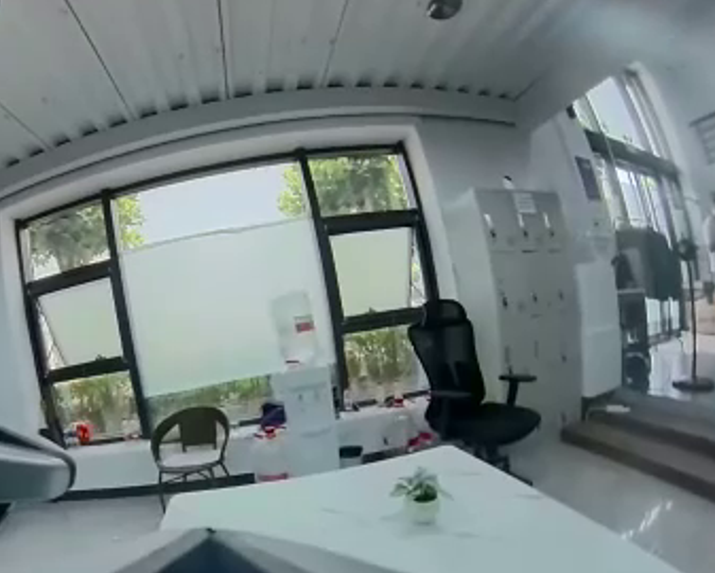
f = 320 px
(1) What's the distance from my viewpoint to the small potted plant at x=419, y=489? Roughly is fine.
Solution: 0.5 metres
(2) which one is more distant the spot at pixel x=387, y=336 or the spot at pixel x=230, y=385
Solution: the spot at pixel x=387, y=336
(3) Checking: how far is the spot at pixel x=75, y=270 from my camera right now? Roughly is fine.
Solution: 2.0 metres
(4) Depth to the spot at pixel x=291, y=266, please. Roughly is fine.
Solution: 2.6 metres
